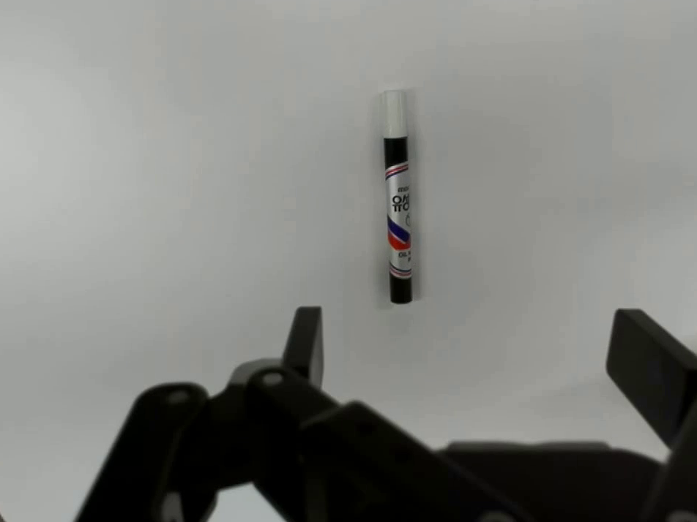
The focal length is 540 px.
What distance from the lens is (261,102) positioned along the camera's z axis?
0.351m

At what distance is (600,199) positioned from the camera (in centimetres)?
35.6

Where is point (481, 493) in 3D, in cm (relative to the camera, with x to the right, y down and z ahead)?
(1.8, 3.2, 7.4)

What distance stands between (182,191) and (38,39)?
12.6 cm

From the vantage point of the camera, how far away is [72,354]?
1.402 ft

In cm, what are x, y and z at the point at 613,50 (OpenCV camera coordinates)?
(16.2, -13.0, 32.4)

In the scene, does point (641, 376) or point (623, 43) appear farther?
point (623, 43)

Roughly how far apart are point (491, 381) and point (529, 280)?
0.285 feet

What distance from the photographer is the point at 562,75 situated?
1.088ft

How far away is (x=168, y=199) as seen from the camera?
37.8cm

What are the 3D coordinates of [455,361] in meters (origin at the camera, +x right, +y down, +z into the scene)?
(0.082, 0.077, 0.406)

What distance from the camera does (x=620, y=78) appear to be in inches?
12.98

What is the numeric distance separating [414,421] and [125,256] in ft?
0.832

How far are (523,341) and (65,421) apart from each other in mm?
373

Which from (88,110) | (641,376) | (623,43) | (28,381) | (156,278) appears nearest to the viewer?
(641,376)

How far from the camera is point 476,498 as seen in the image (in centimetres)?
7.3

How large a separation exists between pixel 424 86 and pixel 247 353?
23.4 centimetres

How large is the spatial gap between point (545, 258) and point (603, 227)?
4.3cm

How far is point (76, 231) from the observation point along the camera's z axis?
0.391 meters

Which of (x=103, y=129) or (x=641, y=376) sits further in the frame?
(x=103, y=129)

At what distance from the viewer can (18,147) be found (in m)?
0.373

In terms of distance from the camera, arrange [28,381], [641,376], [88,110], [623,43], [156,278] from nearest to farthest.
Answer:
[641,376]
[623,43]
[88,110]
[156,278]
[28,381]

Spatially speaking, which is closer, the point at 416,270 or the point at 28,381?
the point at 416,270
